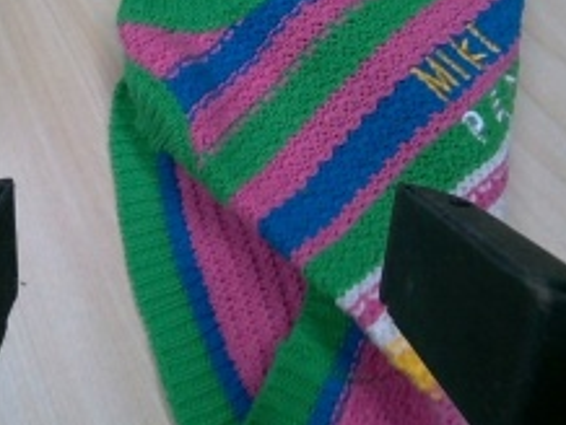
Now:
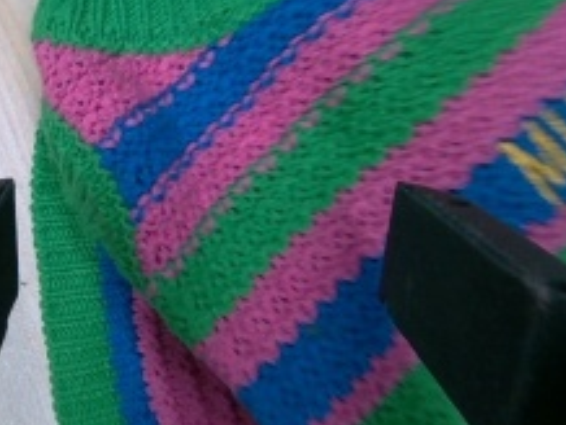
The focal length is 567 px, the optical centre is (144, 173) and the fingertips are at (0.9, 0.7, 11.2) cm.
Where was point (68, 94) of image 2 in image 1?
[144, 50]
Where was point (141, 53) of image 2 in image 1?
[187, 31]
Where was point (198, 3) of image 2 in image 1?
[223, 0]
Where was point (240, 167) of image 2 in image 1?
[252, 97]
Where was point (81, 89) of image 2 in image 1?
[153, 46]
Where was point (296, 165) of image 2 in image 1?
[288, 95]
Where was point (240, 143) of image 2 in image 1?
[251, 84]
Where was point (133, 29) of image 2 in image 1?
[182, 17]
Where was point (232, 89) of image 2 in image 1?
[245, 51]
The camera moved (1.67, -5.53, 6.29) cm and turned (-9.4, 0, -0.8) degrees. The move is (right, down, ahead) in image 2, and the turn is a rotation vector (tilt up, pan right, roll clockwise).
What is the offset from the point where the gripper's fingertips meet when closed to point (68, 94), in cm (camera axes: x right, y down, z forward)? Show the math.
In image 1: (144, 50)
Lens distortion: small
Without the rotation = (144, 50) rotated by (9.4, 0, 0.8) degrees = (146, -52)
Disparity in y = -52 − 94 = -146 px
Pixels from centre = -52 − 173 = -225 px
Depth = (focal length × move down − pixels from centre × move ahead) / disparity = (567 × (-5.53) − (-225) × 6.29) / (-146) = (-3135.51 − (-1415.25)) / (-146) = -1720.26 / (-146) = 11.8 cm
Right of the camera = (x − centre x) × depth / focal length = (68 − 144) × 11.8 / 567 = -1.6 cm
Down from the camera = (y − centre y) × depth / focal length = (94 − 173) × 11.8 / 567 = -1.6 cm
From the fingertips = (right, down, depth) − fingertips = (-1.6, -1.6, 11.8) − (0.9, 0.7, 11.2) = (-2.5, -2.3, 0.6) cm
Between the fingers? no
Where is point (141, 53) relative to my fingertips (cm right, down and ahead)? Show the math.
In image 1: (187, 31)
Lens distortion: small
Without the rotation = (187, 31) rotated by (9.4, 0, 0.8) degrees = (192, -72)
Disparity in y = -72 − 53 = -125 px
Pixels from centre = -72 − 173 = -245 px
Depth = (focal length × move down − pixels from centre × move ahead) / disparity = (567 × (-5.53) − (-245) × 6.29) / (-125) = (-3135.51 − (-1541.05)) / (-125) = -1594.46 / (-125) = 12.8 cm
Right of the camera = (x − centre x) × depth / focal length = (141 − 144) × 12.8 / 567 = -0.1 cm
Down from the camera = (y − centre y) × depth / focal length = (53 − 173) × 12.8 / 567 = -2.7 cm
From the fingertips = (right, down, depth) − fingertips = (-0.1, -2.7, 12.8) − (0.9, 0.7, 11.2) = (-1.0, -3.4, 1.6) cm
Between the fingers? no
